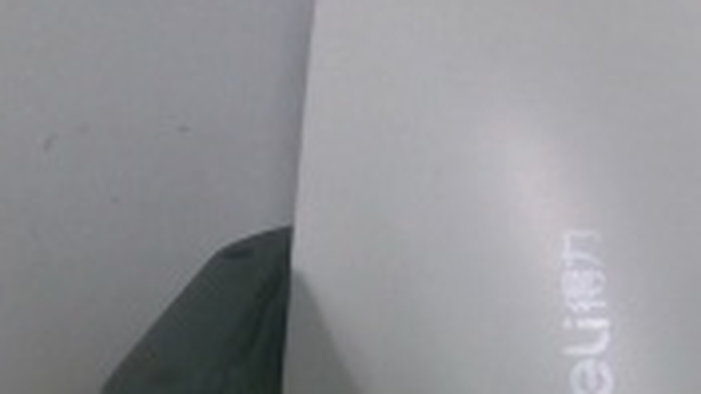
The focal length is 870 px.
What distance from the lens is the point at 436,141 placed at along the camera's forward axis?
8.8 centimetres

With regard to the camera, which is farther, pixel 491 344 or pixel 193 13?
pixel 193 13

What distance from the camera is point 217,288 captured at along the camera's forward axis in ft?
0.285

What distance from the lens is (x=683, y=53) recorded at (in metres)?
0.087

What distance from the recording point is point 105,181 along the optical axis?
0.131m

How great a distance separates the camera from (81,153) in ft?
0.438

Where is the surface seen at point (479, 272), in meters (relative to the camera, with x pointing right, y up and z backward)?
(0.013, -0.007, -0.083)

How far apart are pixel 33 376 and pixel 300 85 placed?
0.179 ft

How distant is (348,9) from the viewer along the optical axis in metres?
0.095

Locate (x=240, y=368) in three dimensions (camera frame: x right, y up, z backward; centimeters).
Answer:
(-0.9, -1.5, -7.5)

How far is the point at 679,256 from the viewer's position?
0.265 feet

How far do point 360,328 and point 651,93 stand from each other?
38mm

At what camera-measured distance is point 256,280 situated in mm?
87

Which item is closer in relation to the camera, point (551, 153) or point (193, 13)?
point (551, 153)

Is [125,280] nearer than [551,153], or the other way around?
[551,153]

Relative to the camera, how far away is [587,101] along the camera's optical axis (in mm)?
86

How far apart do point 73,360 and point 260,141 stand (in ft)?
0.129

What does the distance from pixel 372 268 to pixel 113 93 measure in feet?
0.218

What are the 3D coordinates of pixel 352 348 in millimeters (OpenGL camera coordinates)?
(0, -15, -84)
